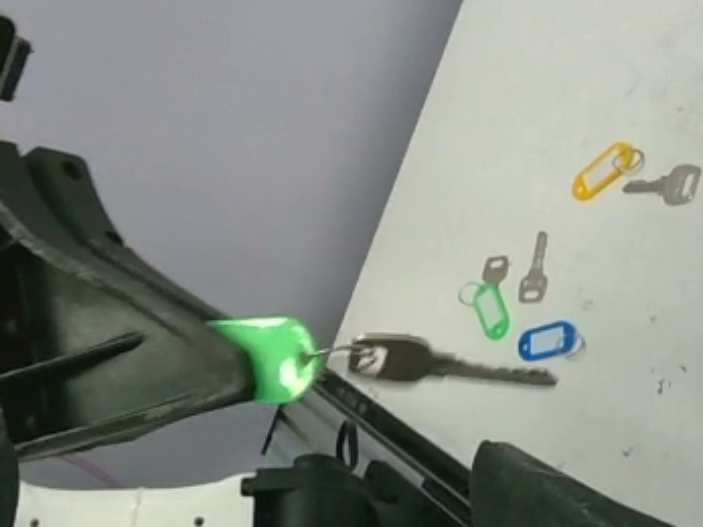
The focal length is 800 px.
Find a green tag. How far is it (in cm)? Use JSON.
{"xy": [278, 345], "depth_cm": 19.9}
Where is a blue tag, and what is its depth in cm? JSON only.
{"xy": [543, 341], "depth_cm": 54.1}
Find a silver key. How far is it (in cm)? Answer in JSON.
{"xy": [679, 187], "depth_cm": 47.5}
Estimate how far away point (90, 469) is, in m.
0.800
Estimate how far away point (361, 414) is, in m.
0.716
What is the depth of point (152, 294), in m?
0.221
